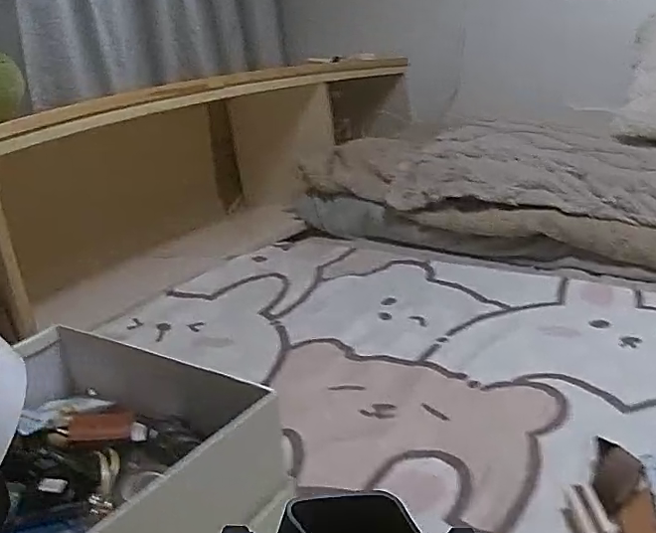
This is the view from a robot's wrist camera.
Operator: How far is the white box seen at column 185, row 511 from me, looking through this camera?
Robot: 315 millimeters.
Operator: Tell me: pixel column 192, row 509 or pixel column 646, row 166, which is nearer the camera?
Robot: Pixel column 192, row 509.
Operator: Is the separation between pixel column 516, row 304 and the camera under 540 millimeters?
Robot: No.
Operator: Find the distance between pixel column 495, row 279 and the camera.
Robot: 829 millimeters.
Operator: Is it the case that pixel column 581, row 382 is closer to the camera than pixel column 200, row 139?
Robot: Yes.
Operator: From this vantage point, how far off is pixel column 527, row 429?
Robot: 511 millimeters.
Operator: Any idea how far the white box seen at column 185, row 511 is from pixel column 495, row 279?
Robot: 612 millimeters.
Operator: Pixel column 581, row 382 to pixel column 527, row 429, how far?
Robot: 97 millimeters.
